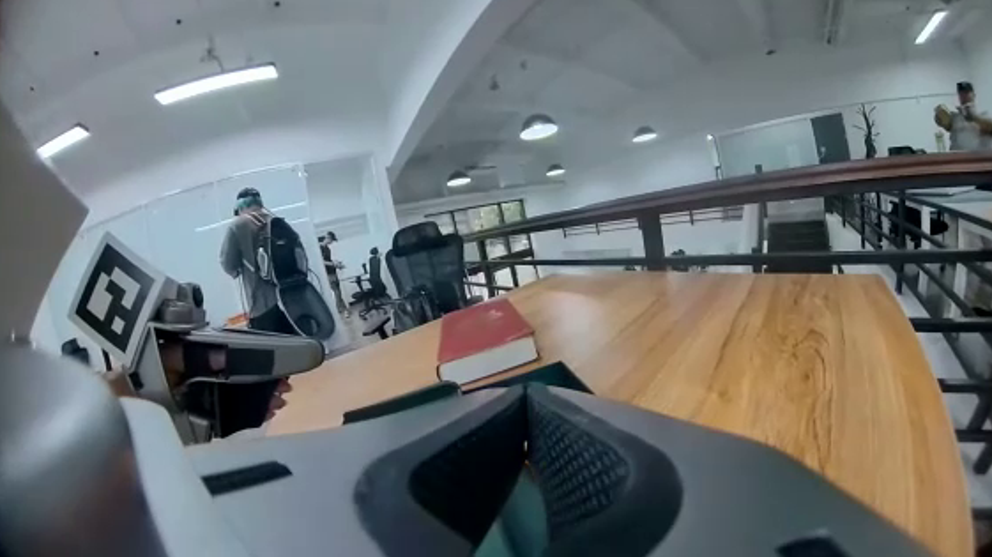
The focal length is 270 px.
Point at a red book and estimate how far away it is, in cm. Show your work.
Location: (487, 338)
Opposite edges: (439, 354), (527, 325)
Size in pixels = √((527 − 439)² + (354 − 325)²) = 93 px
Actual size ≈ 15.9 cm
Distance from the camera = focal length × actual size ÷ size in pixels = 270 × 15.9 ÷ 93 = 46.2 cm
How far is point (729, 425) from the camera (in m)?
0.203
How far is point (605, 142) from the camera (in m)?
5.666
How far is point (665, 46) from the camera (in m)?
3.361
